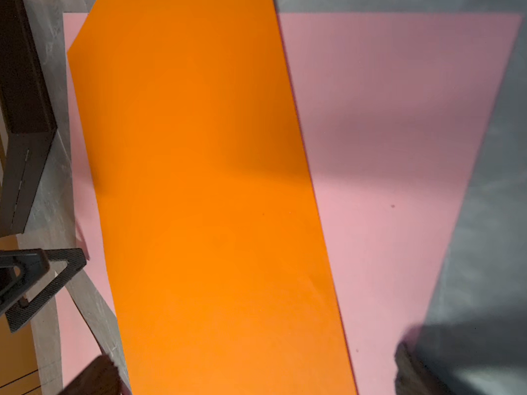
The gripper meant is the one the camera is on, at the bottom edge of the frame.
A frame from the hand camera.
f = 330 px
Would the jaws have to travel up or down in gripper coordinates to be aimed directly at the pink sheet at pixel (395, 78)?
up

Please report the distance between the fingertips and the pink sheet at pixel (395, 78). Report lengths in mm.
86

